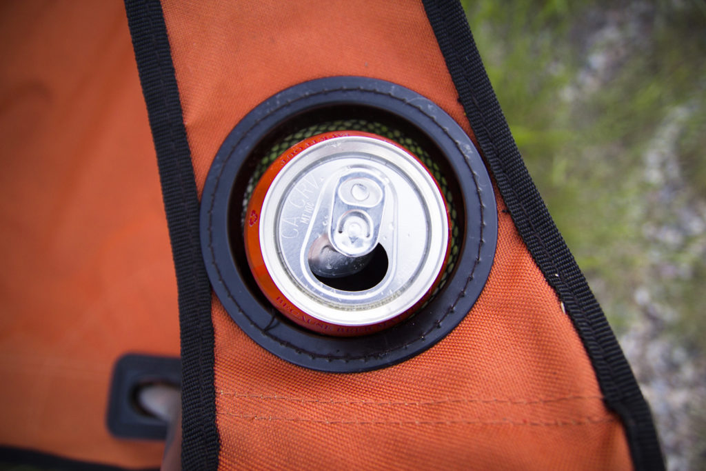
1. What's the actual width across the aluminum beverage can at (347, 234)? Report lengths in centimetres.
Approx. 6.7 centimetres
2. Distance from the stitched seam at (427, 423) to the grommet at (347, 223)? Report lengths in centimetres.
Approx. 7.1 centimetres
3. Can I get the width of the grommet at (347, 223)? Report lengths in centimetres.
Approx. 10.0 centimetres
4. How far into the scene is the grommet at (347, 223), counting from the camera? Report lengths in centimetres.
Approx. 17.7 centimetres
